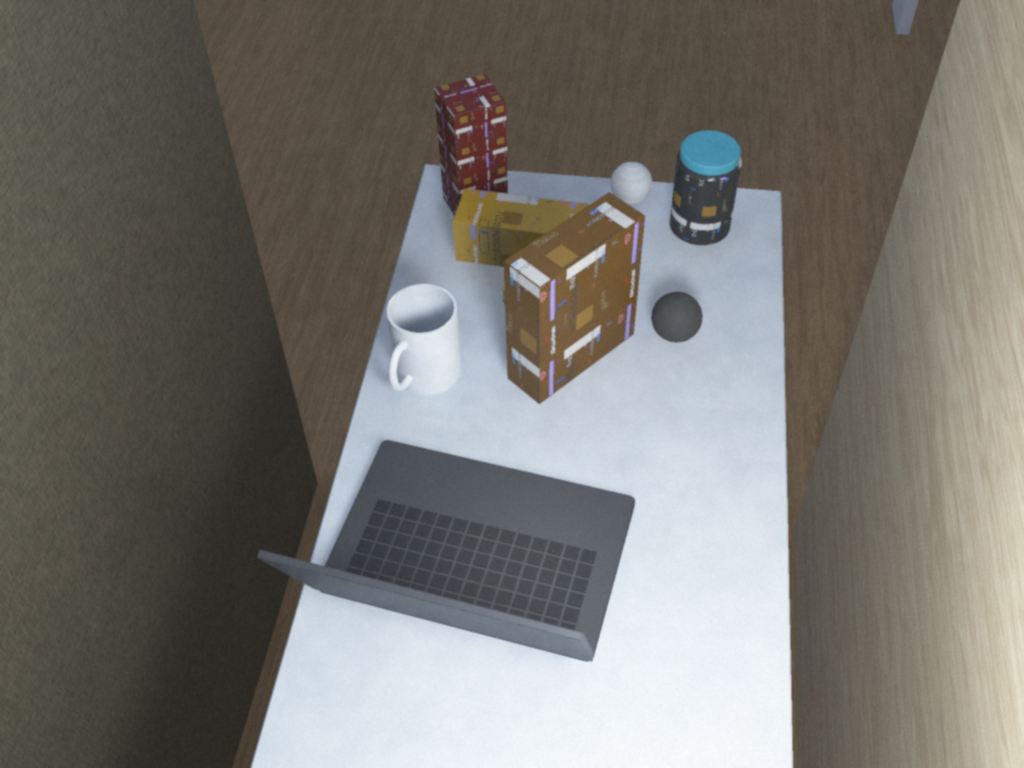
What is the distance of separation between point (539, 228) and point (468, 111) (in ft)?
0.592

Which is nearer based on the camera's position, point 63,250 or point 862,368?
point 63,250

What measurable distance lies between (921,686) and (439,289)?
0.739 meters

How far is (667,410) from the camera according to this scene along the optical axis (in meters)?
1.429

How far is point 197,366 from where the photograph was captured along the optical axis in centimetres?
173.3

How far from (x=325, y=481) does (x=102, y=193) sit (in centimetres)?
120.4

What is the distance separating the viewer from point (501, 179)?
161.9 cm

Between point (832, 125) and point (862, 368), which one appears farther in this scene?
point (832, 125)

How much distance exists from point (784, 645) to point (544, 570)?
0.270 metres

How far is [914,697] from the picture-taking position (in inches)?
52.93

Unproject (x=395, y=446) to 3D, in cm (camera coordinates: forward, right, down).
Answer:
(138.5, -14.1, 7.6)

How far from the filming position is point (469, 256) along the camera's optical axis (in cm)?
159.5

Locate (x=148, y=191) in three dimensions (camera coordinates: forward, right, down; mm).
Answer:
(1505, -480, -254)

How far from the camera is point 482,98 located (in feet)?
5.008

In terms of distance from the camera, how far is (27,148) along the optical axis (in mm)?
1202

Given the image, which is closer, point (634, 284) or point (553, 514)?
point (553, 514)

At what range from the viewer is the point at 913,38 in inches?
139.06

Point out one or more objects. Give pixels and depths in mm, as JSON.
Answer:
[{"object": "box", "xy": [572, 296], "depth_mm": 1340}]
